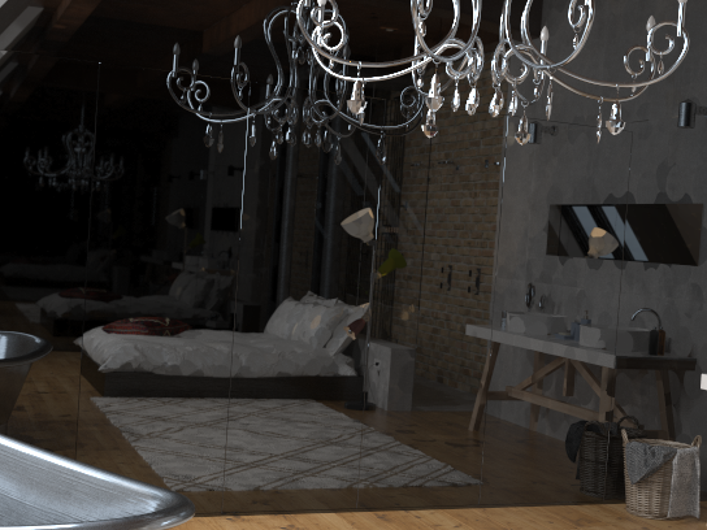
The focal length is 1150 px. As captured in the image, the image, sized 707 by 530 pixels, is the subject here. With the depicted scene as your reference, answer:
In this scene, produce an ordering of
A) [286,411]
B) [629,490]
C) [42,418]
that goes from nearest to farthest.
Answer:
[42,418] → [286,411] → [629,490]

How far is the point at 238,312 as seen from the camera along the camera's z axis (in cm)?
536

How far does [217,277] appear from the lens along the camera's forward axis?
5.32 meters

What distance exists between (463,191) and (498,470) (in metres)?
1.44

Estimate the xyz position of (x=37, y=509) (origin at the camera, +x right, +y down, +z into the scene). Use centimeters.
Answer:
(-99, 77, 372)

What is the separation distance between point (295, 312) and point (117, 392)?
0.88m

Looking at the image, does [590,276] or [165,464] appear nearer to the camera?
[165,464]

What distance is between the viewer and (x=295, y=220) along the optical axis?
5431mm

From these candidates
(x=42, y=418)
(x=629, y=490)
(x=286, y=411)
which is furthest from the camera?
(x=629, y=490)

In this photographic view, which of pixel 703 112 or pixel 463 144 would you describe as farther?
pixel 703 112

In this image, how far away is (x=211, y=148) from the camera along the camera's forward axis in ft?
17.4

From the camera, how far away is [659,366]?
6149 mm

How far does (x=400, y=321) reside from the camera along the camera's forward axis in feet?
18.5

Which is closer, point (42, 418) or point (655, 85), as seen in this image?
point (42, 418)

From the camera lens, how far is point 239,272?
5.35 metres

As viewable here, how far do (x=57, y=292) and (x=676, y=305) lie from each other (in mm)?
3216

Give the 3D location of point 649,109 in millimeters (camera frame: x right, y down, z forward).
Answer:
(1575, -830, 6056)

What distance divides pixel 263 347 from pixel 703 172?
2619 millimetres

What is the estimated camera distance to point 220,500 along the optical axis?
5.37 metres

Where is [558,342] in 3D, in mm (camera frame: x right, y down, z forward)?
(1066, 403, 5931)

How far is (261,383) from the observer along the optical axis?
5.41 meters

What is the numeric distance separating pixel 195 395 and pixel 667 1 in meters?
3.20

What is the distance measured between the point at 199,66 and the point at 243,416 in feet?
5.25
